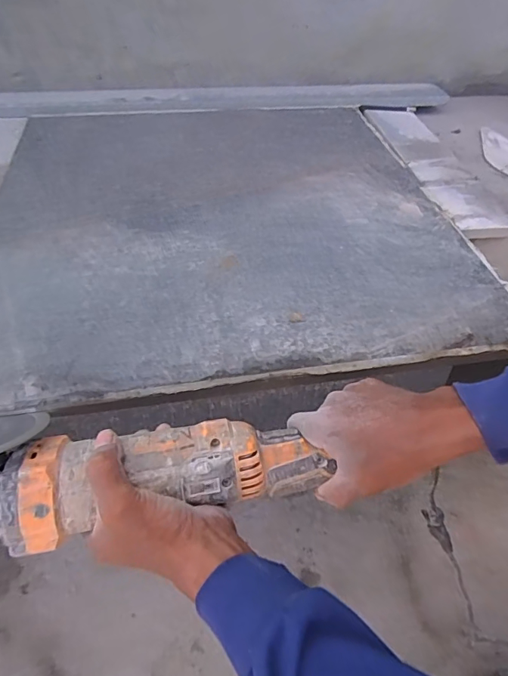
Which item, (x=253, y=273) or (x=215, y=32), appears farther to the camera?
(x=215, y=32)

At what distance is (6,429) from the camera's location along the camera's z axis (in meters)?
0.34

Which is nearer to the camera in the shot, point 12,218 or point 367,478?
point 367,478

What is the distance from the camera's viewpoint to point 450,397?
34.2 cm

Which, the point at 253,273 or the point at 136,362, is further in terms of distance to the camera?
the point at 253,273

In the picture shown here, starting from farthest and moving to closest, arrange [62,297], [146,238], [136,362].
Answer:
1. [146,238]
2. [62,297]
3. [136,362]

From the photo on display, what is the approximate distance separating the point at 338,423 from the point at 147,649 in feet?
2.83

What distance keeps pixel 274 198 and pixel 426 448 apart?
39.7 cm

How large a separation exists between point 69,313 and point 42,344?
43mm

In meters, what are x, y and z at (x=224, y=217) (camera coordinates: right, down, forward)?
(-0.040, -0.161, 0.559)

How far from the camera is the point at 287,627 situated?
265 mm

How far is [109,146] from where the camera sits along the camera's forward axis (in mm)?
655

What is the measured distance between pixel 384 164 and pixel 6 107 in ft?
2.18

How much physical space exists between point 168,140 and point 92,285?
0.35m

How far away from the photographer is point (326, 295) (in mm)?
483

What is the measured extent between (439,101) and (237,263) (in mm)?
674

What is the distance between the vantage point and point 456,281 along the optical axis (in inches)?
20.18

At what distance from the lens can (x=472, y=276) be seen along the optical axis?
51.9cm

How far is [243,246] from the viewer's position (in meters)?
0.53

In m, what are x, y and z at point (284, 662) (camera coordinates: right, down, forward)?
(0.016, 0.172, 0.257)

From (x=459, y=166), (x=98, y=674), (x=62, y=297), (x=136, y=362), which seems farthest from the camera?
(x=98, y=674)

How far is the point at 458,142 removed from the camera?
31.30 inches

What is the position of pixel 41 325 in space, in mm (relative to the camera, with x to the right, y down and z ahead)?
(-212, -15, 430)
